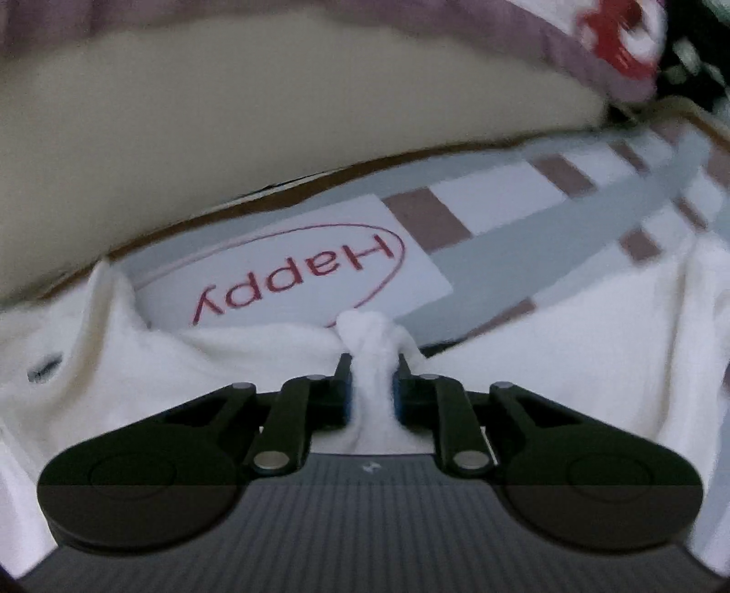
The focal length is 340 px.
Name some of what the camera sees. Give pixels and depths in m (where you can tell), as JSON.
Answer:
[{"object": "checked grey-and-brown bedsheet", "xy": [497, 205], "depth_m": 0.282}, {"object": "white fleece pullover", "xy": [570, 347]}]

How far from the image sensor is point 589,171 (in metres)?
0.34

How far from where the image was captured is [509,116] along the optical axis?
30.2 cm

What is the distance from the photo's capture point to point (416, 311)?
0.21 metres

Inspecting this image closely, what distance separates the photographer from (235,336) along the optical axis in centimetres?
16.3

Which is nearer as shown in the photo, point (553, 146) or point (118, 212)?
point (118, 212)

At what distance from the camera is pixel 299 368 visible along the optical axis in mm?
154

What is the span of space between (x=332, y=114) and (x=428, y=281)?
14.0cm

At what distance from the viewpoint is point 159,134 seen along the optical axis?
17.5cm

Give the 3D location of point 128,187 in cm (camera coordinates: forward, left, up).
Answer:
(19.0, 17.1, 6.9)

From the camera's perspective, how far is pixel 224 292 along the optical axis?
0.21 meters

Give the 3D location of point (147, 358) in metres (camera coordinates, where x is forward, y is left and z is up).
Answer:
(0.147, 0.116, -0.039)

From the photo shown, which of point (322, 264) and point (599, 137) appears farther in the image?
point (599, 137)

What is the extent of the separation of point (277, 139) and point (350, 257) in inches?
4.01

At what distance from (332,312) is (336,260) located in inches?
1.65

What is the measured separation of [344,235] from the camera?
0.25 metres

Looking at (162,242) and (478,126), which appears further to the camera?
(478,126)

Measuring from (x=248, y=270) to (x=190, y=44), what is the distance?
156mm
